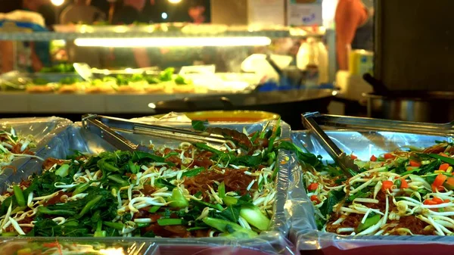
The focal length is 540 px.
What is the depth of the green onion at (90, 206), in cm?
151.7
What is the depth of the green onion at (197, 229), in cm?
139.8
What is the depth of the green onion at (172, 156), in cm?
204.3
